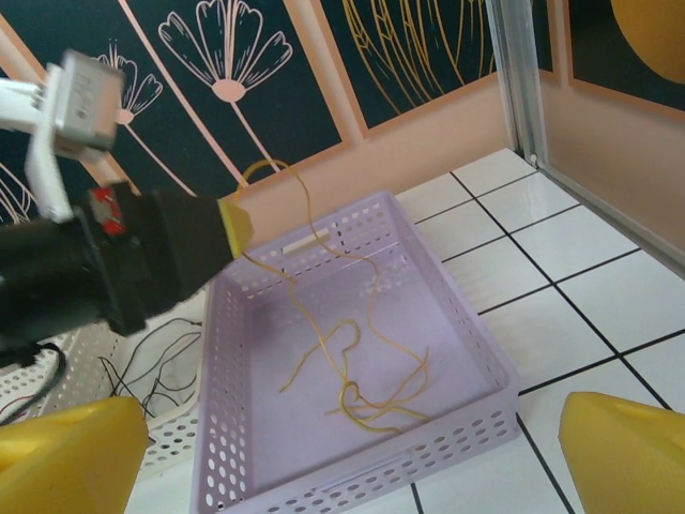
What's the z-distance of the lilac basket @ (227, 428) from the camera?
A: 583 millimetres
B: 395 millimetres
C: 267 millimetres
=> B
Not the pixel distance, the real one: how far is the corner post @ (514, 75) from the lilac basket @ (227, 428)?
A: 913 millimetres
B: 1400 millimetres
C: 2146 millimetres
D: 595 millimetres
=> D
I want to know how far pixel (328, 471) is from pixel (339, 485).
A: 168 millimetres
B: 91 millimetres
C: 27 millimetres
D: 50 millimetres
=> C
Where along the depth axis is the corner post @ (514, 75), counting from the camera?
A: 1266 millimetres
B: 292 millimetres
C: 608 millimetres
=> C
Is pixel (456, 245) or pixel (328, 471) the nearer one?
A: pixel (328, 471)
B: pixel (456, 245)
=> A
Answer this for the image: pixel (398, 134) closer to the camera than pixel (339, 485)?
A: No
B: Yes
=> A
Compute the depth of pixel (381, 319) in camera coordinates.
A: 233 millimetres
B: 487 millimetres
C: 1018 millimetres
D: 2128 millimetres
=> B
